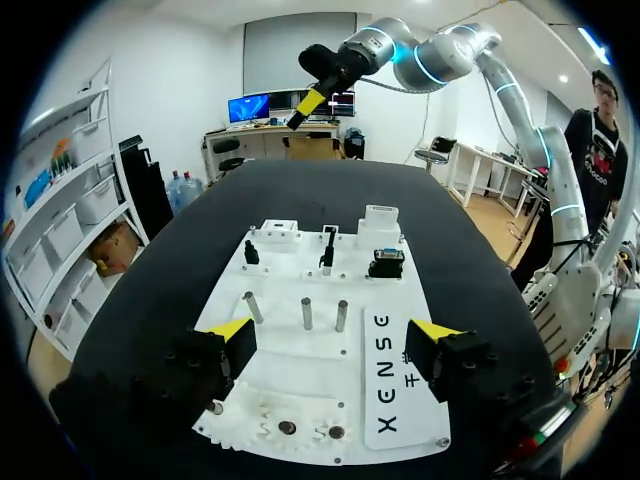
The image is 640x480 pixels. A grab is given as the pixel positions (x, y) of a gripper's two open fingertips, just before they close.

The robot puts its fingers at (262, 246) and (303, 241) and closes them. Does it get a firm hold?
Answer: No

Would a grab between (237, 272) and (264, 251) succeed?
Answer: Yes

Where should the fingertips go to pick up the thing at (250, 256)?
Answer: [[242, 260], [265, 263]]

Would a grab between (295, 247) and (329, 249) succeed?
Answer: No

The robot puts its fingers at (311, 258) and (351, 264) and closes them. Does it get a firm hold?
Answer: Yes

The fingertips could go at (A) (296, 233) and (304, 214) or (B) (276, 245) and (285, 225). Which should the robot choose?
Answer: B

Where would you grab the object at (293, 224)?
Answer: [[255, 233], [308, 234]]

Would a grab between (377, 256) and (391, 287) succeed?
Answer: Yes

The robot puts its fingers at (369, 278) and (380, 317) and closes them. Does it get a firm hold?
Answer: No

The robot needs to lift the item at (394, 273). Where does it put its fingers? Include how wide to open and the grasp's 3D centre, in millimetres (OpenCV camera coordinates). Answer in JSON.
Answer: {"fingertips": [[358, 261], [413, 282]], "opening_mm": 72, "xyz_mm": [65, 32, 241]}

